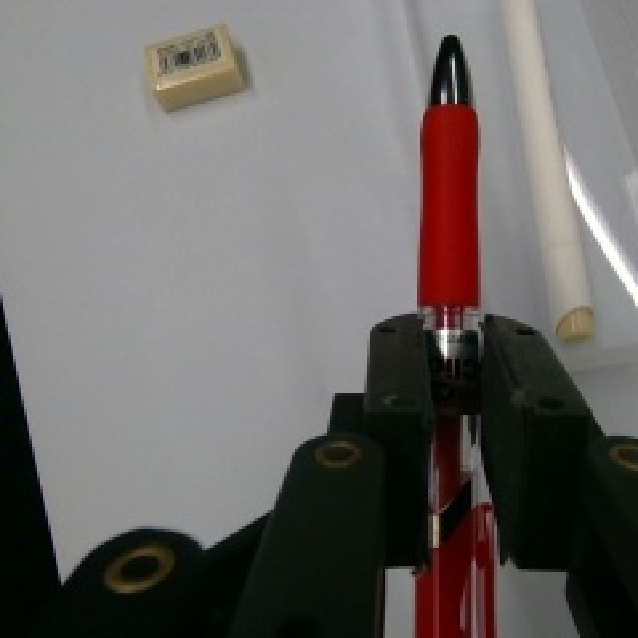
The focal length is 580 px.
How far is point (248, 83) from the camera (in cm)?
22.2
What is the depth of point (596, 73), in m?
0.21
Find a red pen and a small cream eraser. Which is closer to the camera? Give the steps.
Red pen: at (442, 296), depth ≈ 8.9 cm
Small cream eraser: at (195, 75), depth ≈ 20.9 cm
Comparison: 8.9 < 20.9
Closer: red pen
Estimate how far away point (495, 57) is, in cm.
21.7
